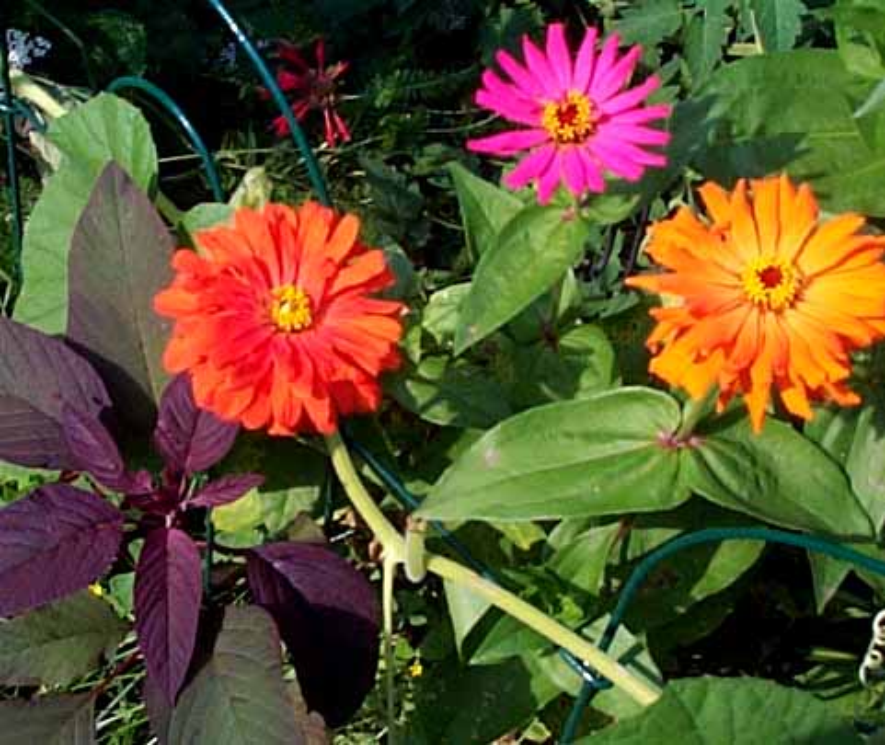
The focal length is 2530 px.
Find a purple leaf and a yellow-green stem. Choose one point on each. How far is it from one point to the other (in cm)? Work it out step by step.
Purple leaf: at (120, 293), depth ≈ 97.1 cm
Yellow-green stem: at (481, 585), depth ≈ 92.3 cm
Offset in the image plane ≈ 17.5 cm
Depth offset = 97.1 - 92.3 = 4.8 cm
Straight-line distance = sqrt(offset in the image plane^2 + depth offset^2) = sqrt(17.5^2 + 4.8^2) = 18.1 cm
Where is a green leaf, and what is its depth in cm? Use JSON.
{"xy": [731, 718], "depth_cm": 84.8}
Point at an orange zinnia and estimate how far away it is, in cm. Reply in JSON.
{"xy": [282, 319], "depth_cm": 87.3}
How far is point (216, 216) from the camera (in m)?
1.007
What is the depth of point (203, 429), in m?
0.933
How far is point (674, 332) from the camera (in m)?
0.841
